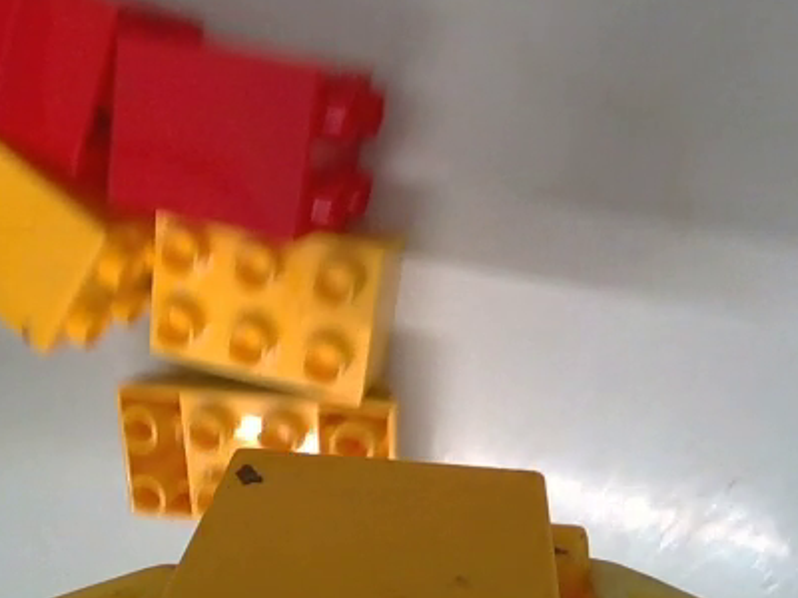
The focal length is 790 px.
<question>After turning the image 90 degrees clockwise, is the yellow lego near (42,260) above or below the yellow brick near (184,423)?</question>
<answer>Above.</answer>
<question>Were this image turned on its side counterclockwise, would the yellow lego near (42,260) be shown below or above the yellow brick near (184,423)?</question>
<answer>Below.</answer>
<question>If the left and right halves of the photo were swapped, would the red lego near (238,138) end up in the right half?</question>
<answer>Yes.</answer>
